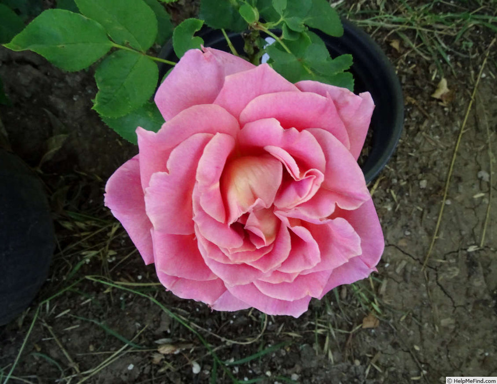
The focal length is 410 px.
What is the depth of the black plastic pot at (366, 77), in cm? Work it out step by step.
Edges: (203, 27), (377, 175)
Actual span ≈ 17.2 cm
Span in the image = √((377 - 203)² + (175 - 27)²) = 228 px
Depth = focal length × actual span / span in the image = 410 × 17.2 / 228 = 30.9 cm
